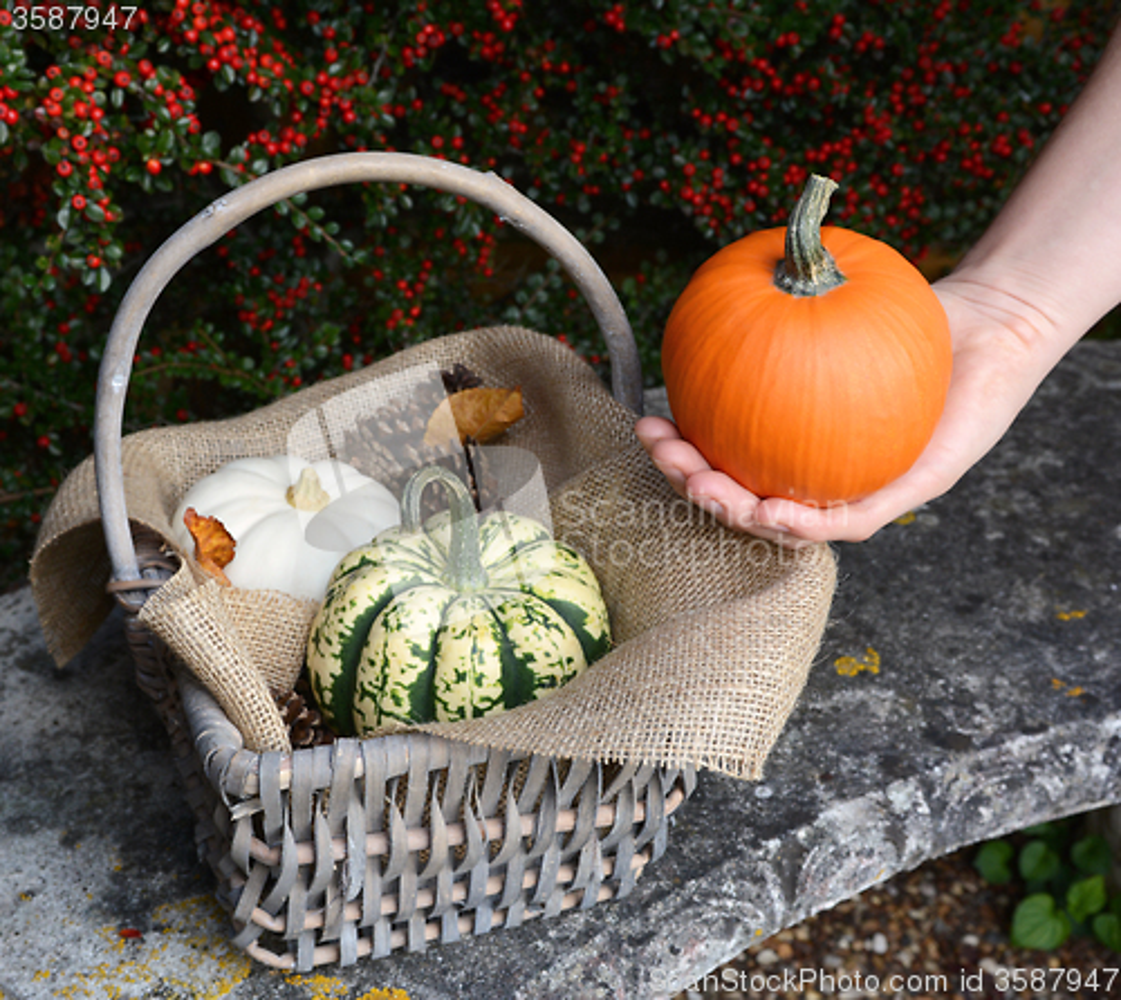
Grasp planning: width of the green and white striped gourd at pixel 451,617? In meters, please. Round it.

The real-world width of the green and white striped gourd at pixel 451,617 is close to 0.13 meters.

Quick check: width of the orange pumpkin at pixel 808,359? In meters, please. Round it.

Width-wise, the orange pumpkin at pixel 808,359 comes in at 0.12 meters.

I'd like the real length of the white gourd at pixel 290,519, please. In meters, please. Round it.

Based on the photo, the length of the white gourd at pixel 290,519 is estimated at 0.11 meters.

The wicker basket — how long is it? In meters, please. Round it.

The estimated length of the wicker basket is 0.31 meters.

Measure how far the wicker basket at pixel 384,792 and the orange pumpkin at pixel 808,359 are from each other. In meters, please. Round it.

The Euclidean distance from the wicker basket at pixel 384,792 to the orange pumpkin at pixel 808,359 measures 0.24 meters.

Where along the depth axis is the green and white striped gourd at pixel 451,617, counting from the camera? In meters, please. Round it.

The camera sees the green and white striped gourd at pixel 451,617 at a depth of 0.64 meters.

